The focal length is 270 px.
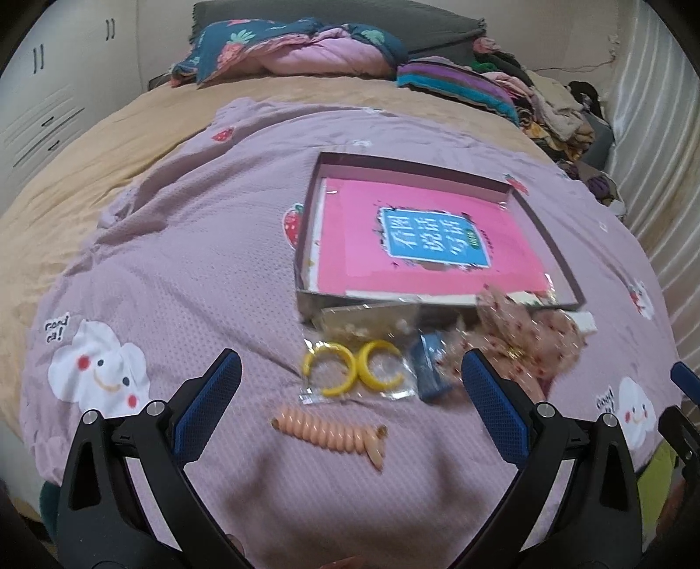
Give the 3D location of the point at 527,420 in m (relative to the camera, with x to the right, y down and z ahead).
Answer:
(0.054, 0.043, 0.060)

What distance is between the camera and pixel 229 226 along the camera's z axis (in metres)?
0.266

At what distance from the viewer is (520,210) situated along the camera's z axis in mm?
339

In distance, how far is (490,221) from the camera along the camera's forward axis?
338 millimetres

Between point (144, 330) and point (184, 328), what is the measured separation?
0.143ft

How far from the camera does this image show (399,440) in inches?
6.32

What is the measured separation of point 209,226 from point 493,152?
0.616 metres

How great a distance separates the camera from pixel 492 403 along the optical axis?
0.078m

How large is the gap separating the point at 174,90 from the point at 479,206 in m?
1.398

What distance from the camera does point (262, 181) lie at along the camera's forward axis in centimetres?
31.5

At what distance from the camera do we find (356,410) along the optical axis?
0.565ft

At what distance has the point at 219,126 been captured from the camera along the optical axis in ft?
1.393

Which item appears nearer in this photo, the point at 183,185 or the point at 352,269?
the point at 352,269

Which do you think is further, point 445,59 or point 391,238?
point 445,59

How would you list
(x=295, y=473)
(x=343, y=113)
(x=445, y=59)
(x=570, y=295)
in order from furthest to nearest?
1. (x=445, y=59)
2. (x=343, y=113)
3. (x=570, y=295)
4. (x=295, y=473)

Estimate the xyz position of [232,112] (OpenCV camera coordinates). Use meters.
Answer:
(-0.260, -0.369, 0.474)

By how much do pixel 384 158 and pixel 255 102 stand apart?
1.365 feet

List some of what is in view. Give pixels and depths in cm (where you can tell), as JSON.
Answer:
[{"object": "peach spiral hair tie", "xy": [333, 433]}, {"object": "pink book", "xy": [420, 237], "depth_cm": 28.8}, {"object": "lilac blanket", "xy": [175, 272], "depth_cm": 22.1}, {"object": "shallow dark box", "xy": [309, 228]}, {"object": "floral bow", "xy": [530, 342], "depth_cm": 15.1}]
